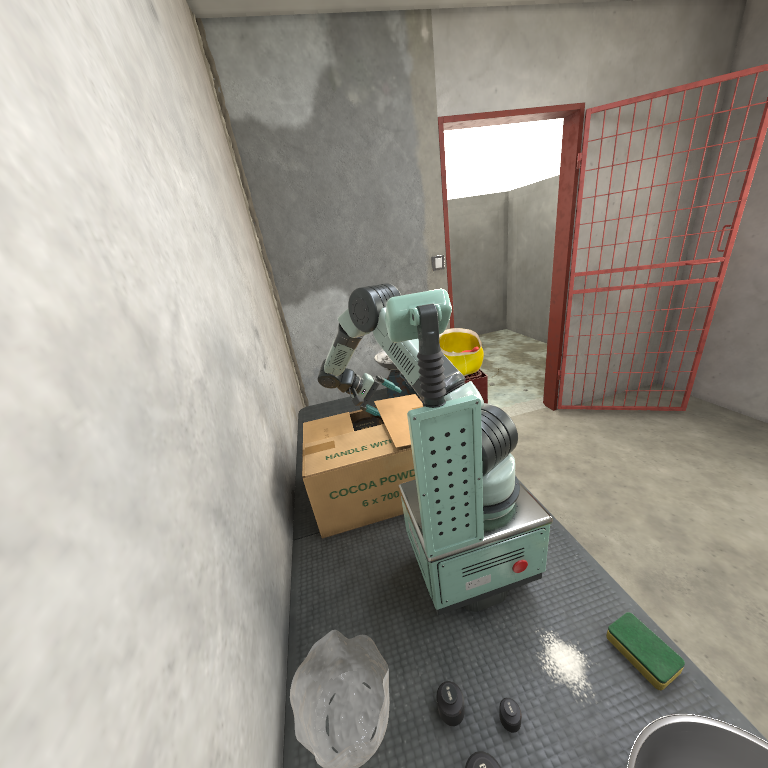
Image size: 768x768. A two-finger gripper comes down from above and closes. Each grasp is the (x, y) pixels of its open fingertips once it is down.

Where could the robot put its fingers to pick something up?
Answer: [[431, 703], [469, 702]]

